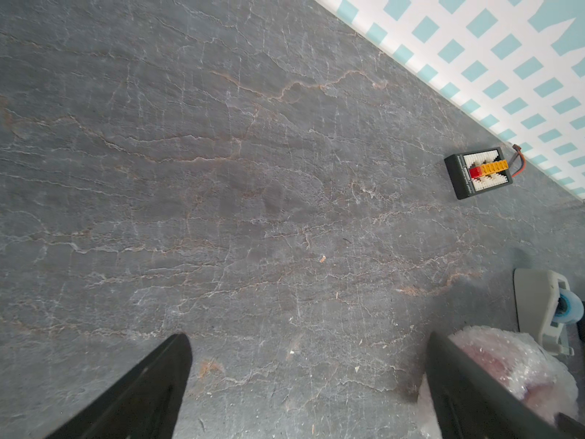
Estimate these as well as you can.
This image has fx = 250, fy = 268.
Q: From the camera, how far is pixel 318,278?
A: 26 centimeters
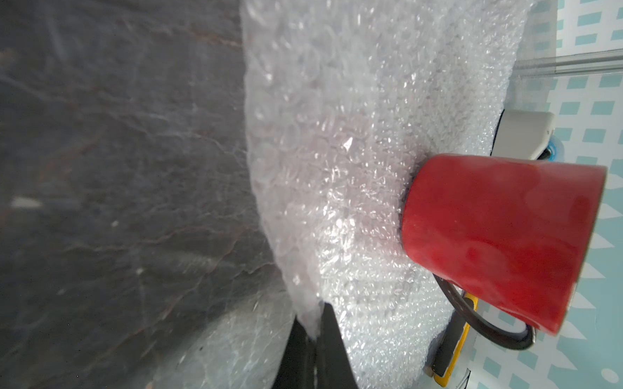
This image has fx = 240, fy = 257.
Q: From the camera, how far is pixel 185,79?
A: 6 centimeters
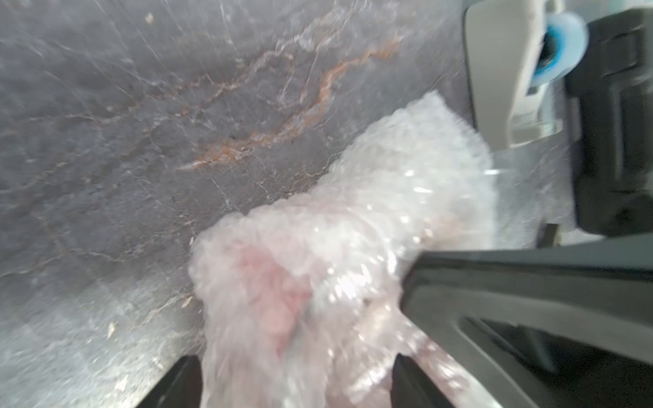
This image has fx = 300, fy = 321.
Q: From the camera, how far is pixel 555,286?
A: 8 centimeters
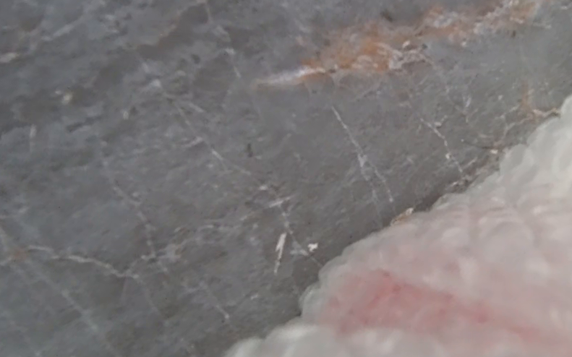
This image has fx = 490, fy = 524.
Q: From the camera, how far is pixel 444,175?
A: 12 centimeters
